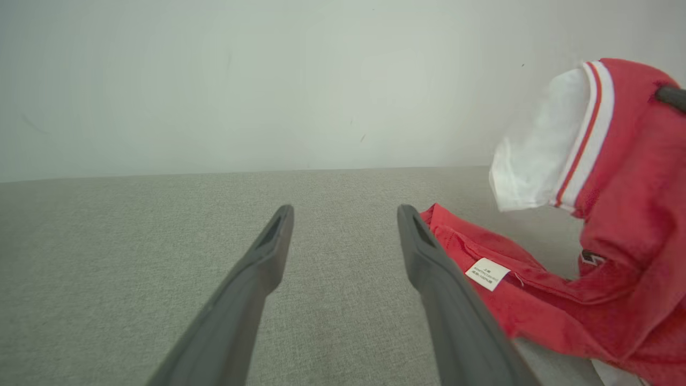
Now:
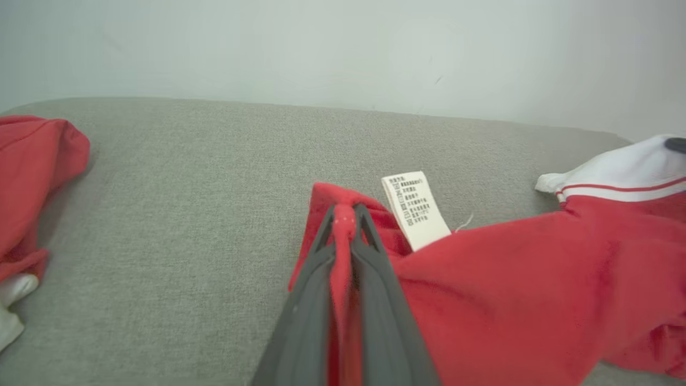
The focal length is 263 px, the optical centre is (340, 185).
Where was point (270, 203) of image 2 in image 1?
[157, 274]
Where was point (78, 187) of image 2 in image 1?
out of view
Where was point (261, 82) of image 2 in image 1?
[192, 154]
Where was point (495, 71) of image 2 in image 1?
[412, 124]
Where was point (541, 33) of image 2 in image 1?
[443, 89]
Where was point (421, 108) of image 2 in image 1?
[353, 162]
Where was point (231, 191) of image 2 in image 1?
[118, 266]
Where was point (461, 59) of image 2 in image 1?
[379, 117]
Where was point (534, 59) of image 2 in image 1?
[443, 110]
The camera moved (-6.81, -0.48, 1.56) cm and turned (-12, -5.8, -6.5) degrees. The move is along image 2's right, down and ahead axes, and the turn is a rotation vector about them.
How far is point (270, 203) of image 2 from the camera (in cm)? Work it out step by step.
In image 1: (157, 274)
Lens distortion: small
With the camera's turn undone = (157, 274) rotated by (12, 5.8, 6.5) degrees = (195, 195)
Parallax in x = 195 - 270 = -75 px
Pixels from centre = 195 - 340 = -145 px
Depth = (focal length × move right - pixels from centre × move ahead) / parallax = (263 × (-6.81) - (-145) × 1.56) / (-75) = (-1791.03 - (-226.2)) / (-75) = -1564.83 / (-75) = 20.9 cm
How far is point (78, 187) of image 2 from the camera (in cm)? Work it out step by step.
In image 1: out of view, so can't triangulate
Estimated depth ≈ 18.8 cm
